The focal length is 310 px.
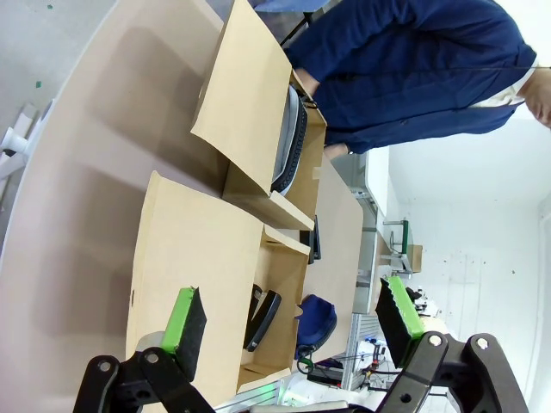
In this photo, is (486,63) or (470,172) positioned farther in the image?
(470,172)

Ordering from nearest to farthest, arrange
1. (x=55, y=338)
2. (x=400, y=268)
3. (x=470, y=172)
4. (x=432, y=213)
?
(x=55, y=338) < (x=400, y=268) < (x=470, y=172) < (x=432, y=213)

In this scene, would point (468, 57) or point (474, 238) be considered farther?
point (474, 238)

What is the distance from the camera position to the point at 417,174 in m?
3.21

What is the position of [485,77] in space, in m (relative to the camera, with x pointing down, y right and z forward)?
(-0.311, 0.490, 0.564)

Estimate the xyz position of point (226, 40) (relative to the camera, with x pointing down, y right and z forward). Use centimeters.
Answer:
(-19.7, -5.6, 32.3)

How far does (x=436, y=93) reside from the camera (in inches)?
25.47

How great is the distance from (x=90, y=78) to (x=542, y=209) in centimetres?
428.0

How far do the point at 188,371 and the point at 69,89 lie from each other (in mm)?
298

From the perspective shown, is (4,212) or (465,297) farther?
(465,297)

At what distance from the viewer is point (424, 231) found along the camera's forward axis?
347.3cm

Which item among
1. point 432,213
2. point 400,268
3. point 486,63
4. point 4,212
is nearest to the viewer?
point 486,63

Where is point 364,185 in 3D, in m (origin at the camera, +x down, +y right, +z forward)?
(-0.130, 0.450, 1.535)

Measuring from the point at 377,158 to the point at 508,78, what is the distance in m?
1.16

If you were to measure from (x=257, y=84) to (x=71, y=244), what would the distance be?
0.987 feet

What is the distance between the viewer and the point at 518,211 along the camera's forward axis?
298.5cm

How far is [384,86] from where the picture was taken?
69.3 centimetres

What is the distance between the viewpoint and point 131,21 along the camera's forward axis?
307 millimetres

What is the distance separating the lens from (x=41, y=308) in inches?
9.12

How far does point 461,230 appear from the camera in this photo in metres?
3.26

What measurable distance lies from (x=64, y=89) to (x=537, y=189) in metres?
4.10

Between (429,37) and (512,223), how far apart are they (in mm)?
3498

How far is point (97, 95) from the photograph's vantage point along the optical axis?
0.29m
